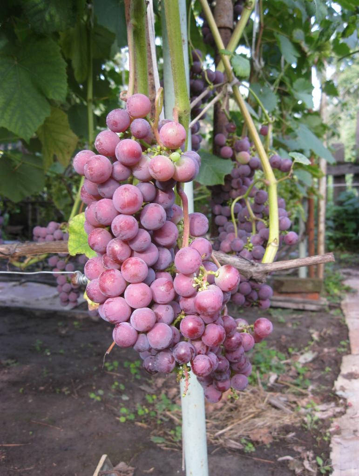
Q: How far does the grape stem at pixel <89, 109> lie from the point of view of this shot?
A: 668 mm
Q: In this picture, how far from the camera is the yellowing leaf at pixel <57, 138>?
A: 691 mm
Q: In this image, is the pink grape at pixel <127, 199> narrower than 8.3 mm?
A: nope
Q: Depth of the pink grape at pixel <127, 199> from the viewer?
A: 375 mm
